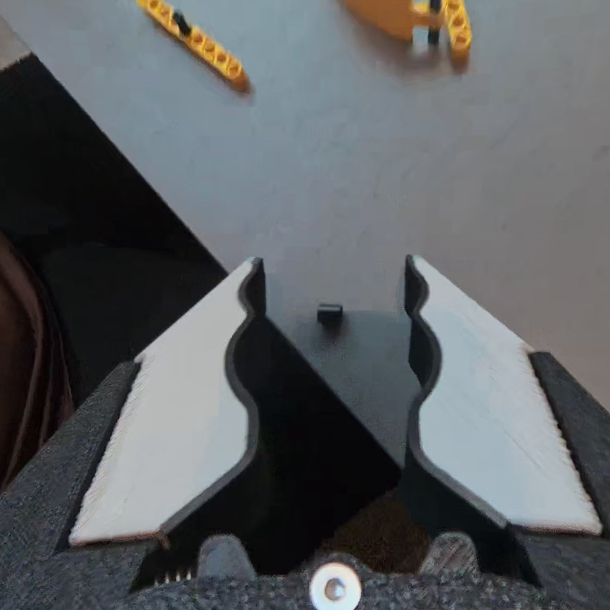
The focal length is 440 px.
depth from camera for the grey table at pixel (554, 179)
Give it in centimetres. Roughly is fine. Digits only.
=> 15
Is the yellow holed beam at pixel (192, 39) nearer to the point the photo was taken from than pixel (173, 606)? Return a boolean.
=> False
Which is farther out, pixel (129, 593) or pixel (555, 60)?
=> pixel (555, 60)
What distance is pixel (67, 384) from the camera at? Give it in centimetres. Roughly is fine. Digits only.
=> 29
